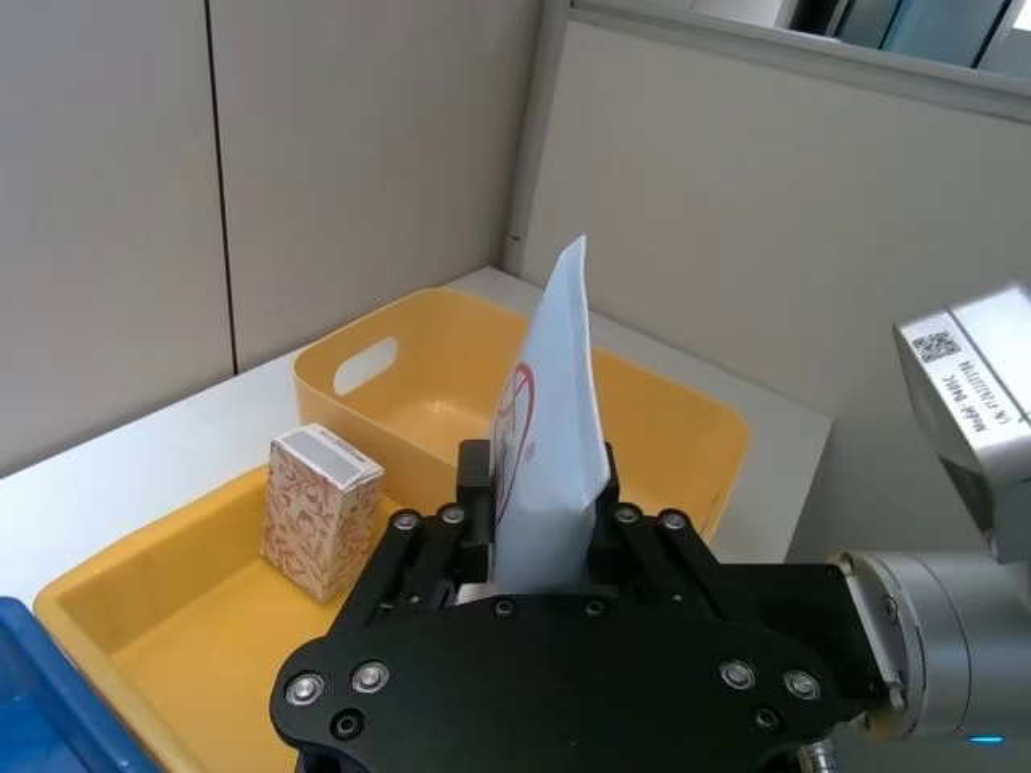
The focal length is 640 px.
Operator: Tell me if the pale patterned soft pack @ column 324, row 483 would slide into a 1.2 inches opening without touching the sides. Return JSON.
Robot: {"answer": false}
Operator: How far away does the pale patterned soft pack @ column 324, row 483 sit from the point where this was shot? Give it in inches. Return JSON.
Robot: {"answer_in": 14.6}
Operator: Determine the length of the pale patterned soft pack @ column 324, row 483. Give it in inches. Return JSON.
Robot: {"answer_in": 4.2}
